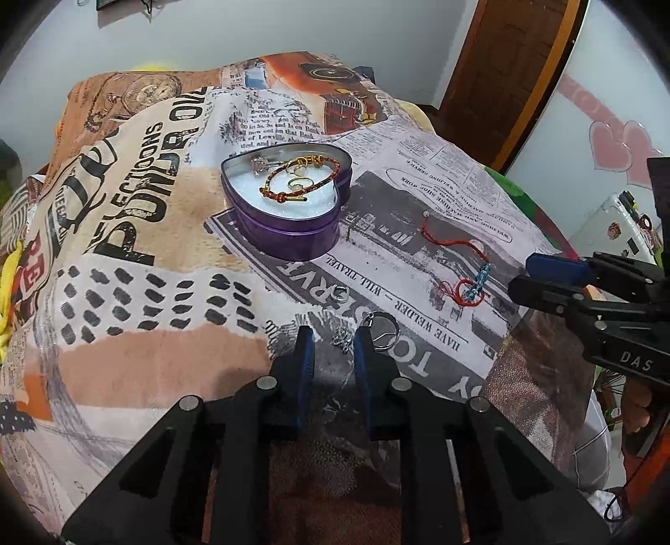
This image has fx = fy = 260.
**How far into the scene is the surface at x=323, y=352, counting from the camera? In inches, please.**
Approximately 4.9 in.

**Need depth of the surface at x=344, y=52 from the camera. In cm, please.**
Somewhere near 112.7 cm.

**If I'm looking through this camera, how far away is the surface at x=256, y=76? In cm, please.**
The camera is 48.7 cm from the surface at x=256, y=76.

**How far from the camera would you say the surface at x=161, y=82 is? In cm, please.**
The camera is 32.2 cm from the surface at x=161, y=82.

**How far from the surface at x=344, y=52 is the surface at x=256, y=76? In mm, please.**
About 1063 mm.

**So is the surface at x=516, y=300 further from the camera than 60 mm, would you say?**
yep

